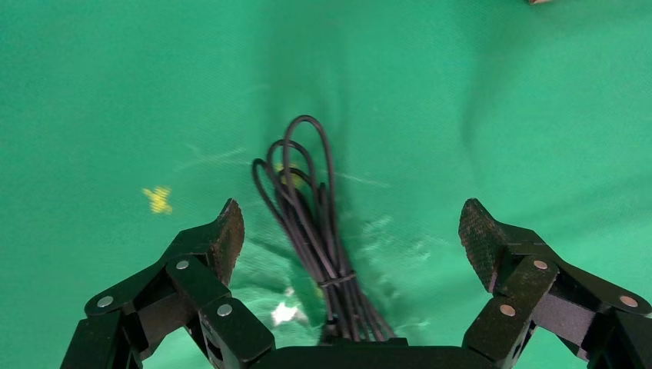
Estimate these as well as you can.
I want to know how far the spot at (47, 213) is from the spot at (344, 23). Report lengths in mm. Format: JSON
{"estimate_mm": 182}
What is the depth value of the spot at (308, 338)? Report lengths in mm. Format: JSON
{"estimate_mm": 177}
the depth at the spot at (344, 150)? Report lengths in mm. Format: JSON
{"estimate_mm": 181}
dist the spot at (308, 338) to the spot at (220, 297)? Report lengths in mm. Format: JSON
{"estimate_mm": 107}
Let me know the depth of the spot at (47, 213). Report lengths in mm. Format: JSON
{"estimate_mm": 166}
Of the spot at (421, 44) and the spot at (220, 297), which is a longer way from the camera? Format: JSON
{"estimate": "spot at (421, 44)"}
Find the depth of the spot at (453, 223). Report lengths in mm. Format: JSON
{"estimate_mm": 186}
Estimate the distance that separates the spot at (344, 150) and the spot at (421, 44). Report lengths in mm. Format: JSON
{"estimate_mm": 75}
